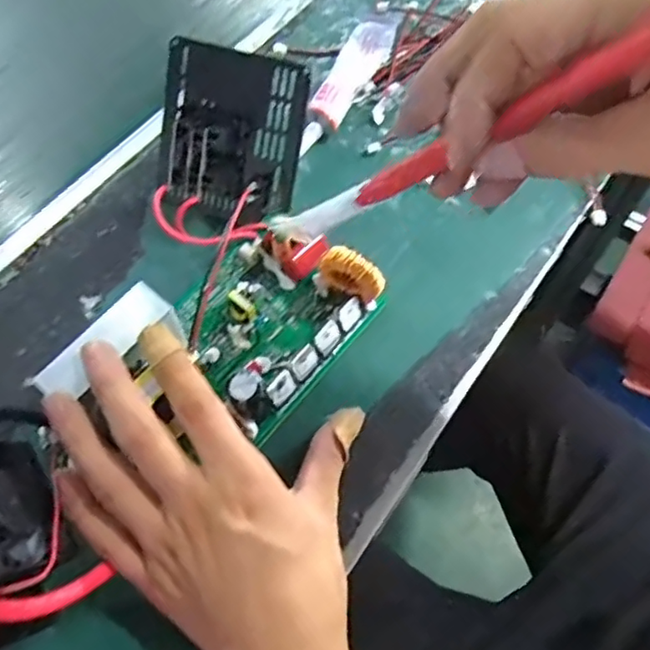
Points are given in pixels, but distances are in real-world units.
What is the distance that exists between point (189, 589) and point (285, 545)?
0.048m

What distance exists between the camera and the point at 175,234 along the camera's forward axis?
1.132 ft

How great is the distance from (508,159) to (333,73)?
25.2 cm

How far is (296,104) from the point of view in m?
0.365

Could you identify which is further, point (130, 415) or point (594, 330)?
point (594, 330)

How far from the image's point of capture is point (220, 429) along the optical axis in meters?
0.270

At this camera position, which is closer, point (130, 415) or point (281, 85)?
point (130, 415)

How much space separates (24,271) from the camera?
0.375 m

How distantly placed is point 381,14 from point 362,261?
257mm

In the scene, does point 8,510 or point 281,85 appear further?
point 281,85

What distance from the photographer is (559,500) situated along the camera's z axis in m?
0.496

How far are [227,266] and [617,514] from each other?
14.29 inches

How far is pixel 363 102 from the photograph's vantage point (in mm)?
440

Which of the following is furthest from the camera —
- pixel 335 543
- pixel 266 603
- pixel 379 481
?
pixel 379 481

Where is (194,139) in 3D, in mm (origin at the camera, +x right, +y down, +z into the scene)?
(-76, -108, 353)

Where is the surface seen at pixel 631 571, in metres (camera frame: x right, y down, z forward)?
(0.228, 0.183, 0.453)

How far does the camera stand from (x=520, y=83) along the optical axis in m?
0.196

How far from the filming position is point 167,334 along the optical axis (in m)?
0.285

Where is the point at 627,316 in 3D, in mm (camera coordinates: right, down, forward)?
(452, -13, 908)

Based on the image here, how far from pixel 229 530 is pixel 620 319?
0.820 metres

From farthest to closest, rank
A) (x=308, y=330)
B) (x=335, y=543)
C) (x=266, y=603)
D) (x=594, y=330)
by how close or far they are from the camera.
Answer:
1. (x=594, y=330)
2. (x=308, y=330)
3. (x=335, y=543)
4. (x=266, y=603)

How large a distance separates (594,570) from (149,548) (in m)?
0.345

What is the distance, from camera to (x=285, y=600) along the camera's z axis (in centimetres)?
24.8
